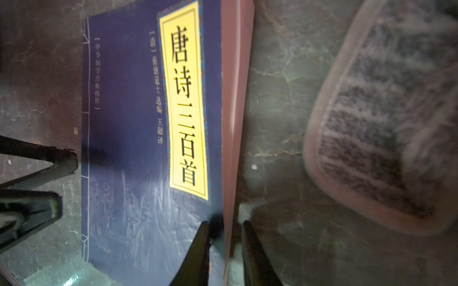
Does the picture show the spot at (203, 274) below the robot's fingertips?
yes

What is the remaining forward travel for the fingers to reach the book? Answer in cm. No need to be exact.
4 centimeters

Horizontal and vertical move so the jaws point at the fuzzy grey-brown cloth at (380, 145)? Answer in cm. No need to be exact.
right 7 centimeters and up 5 centimeters

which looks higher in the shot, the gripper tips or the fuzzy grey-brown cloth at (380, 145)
the fuzzy grey-brown cloth at (380, 145)

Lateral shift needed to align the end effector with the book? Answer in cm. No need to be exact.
left 3 centimeters

